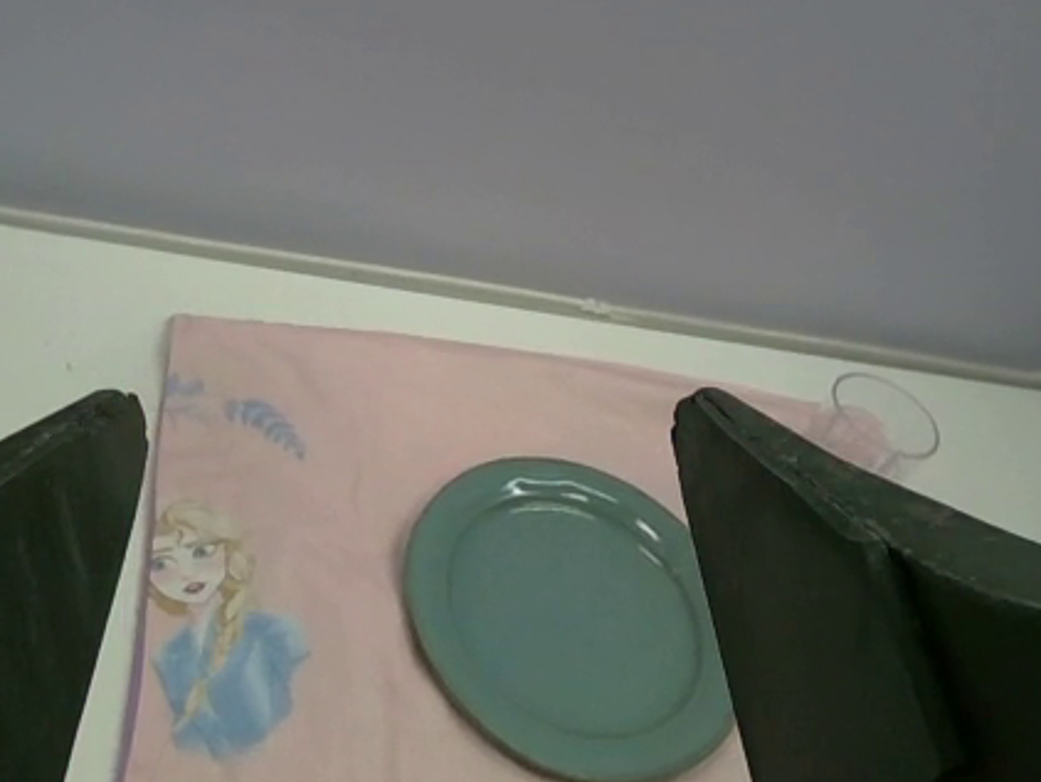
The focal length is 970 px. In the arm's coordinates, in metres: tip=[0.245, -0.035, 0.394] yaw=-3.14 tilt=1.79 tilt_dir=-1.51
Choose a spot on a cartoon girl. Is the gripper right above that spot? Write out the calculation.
Cartoon girl: pixel (225, 667)
Going straight down, the gripper lands: below the picture
Error right in the picture ~ -0.012 m
Error up in the picture ~ 0.173 m
Picture right, in the arm's axes = (cos(yaw), sin(yaw)) = (cos(-3.14), sin(-3.14)) = (-1.000, -0.002)
Picture up, in the arm's axes = (-sin(yaw), cos(yaw)) = (0.002, -1.000)
Move = error right * picture right + error up * picture up = -0.012 * (-1.000, -0.002) + 0.173 * (0.002, -1.000) = (0.012, -0.173) m
Target = tip + move = (0.245, -0.035) + (0.012, -0.173) = (0.257, -0.208) m
Length of the move = sqrt(0.012**2 + (-0.173)**2) = 0.173 m
Lined up (within 0.02 m)? 0.173 >= 0.02, so no
